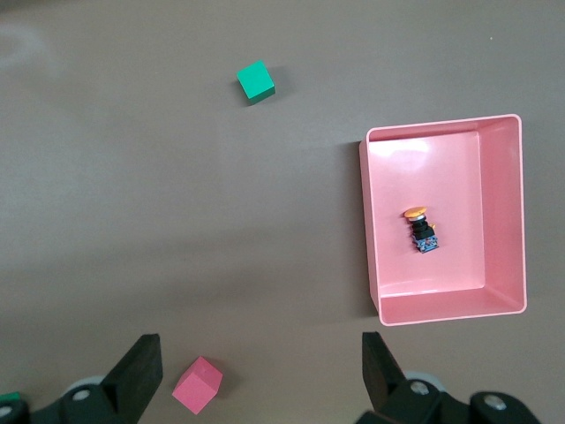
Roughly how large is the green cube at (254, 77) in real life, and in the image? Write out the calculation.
Physical size ≈ 5.7 cm
Opposite edges: (249, 66), (264, 98)
Apparent size = √((264 - 249)² + (98 - 66)²) = 35 px
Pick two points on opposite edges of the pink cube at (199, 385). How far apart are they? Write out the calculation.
Physical size ≈ 6.5 cm
Opposite edges: (185, 373), (212, 397)
Apparent size = √((212 - 185)² + (397 - 373)²) = 36 px
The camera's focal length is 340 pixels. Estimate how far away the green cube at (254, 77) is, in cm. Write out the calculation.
Depth = focal length · physical size / apparent size = 340 · 5.7 / 35 = 55.4 cm
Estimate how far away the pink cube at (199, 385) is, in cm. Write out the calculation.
Depth = focal length · physical size / apparent size = 340 · 6.5 / 36 = 61.4 cm
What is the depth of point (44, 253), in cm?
65.0
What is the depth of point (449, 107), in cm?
61.2
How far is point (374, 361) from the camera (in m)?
0.126
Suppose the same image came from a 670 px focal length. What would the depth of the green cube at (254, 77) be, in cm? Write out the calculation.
Depth = focal length · physical size / apparent size = 670 · 5.7 / 35 = 109.1 cm
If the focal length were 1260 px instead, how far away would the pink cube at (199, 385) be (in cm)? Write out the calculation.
Depth = focal length · physical size / apparent size = 1260 · 6.5 / 36 = 227.5 cm
